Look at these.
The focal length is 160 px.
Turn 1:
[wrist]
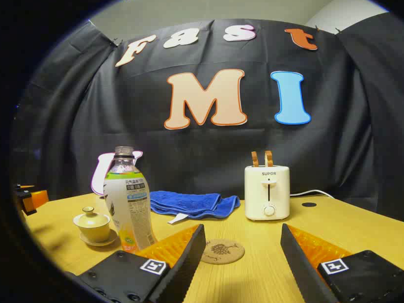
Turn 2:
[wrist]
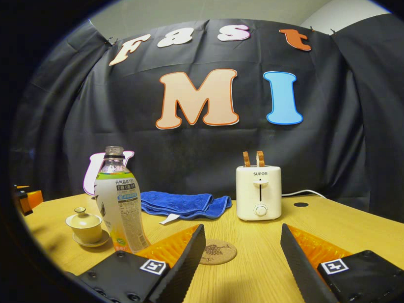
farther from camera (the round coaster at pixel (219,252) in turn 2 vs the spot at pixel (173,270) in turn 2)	The round coaster at pixel (219,252) in turn 2.
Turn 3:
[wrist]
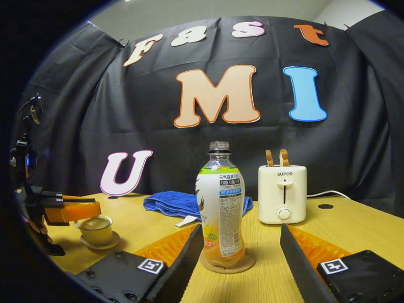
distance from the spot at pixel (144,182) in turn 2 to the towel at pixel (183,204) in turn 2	16.1 inches.
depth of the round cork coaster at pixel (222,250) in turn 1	10.3 inches.
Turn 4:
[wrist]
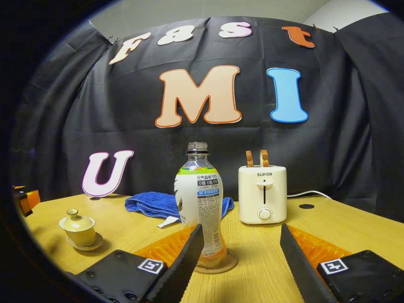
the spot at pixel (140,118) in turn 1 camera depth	35.4 inches.
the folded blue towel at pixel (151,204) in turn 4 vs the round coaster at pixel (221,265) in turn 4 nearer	The round coaster.
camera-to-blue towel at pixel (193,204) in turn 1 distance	22.6 inches.
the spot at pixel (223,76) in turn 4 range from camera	27.6 inches.
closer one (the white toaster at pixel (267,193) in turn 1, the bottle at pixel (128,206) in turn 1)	The bottle.
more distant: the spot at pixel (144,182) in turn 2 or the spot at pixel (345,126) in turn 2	The spot at pixel (144,182) in turn 2.
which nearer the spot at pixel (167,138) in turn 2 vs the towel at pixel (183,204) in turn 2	The towel at pixel (183,204) in turn 2.
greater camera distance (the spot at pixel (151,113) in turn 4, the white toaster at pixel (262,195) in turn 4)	The spot at pixel (151,113) in turn 4.
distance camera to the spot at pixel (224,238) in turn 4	12.7 inches.
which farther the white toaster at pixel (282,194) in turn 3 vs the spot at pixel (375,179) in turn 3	The spot at pixel (375,179) in turn 3.
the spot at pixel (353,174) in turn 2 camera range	21.1 inches.
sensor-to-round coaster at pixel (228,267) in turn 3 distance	7.2 inches.
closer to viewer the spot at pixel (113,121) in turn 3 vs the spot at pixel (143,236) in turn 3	The spot at pixel (143,236) in turn 3.
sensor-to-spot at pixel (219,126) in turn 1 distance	29.7 inches.
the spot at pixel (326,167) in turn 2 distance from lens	24.0 inches.
